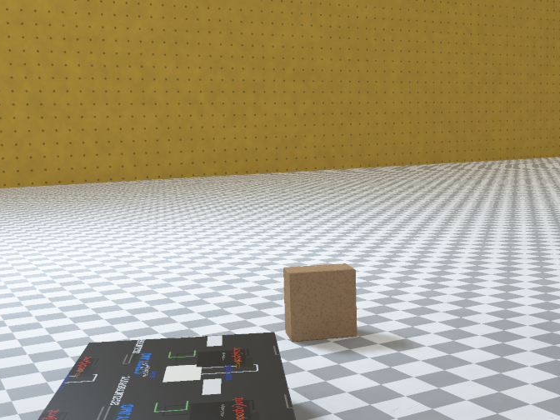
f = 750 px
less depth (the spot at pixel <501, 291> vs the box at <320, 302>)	box at <320, 302>
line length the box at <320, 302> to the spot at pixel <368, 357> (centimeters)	7.9
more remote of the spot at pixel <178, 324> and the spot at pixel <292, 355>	spot at pixel <178, 324>
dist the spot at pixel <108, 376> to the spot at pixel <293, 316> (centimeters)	25.4
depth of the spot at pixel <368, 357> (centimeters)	62.9
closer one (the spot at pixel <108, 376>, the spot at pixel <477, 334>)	spot at pixel <108, 376>
